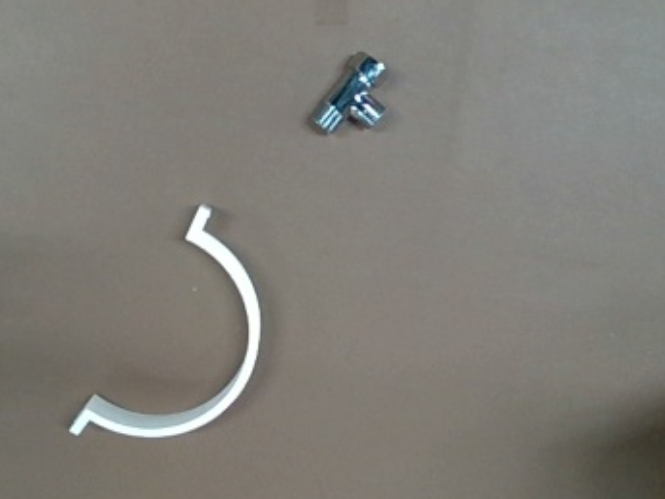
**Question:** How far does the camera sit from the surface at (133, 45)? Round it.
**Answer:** Approx. 51 cm.

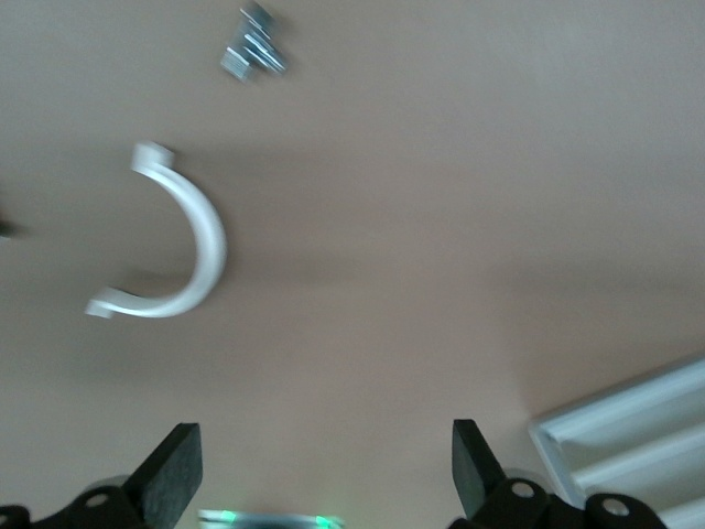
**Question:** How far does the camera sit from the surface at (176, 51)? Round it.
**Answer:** Approx. 36 cm.

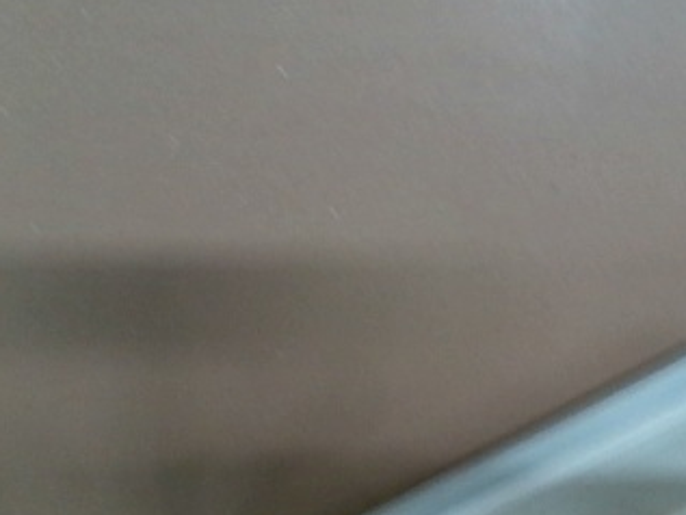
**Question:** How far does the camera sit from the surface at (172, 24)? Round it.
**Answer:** Approx. 25 cm.

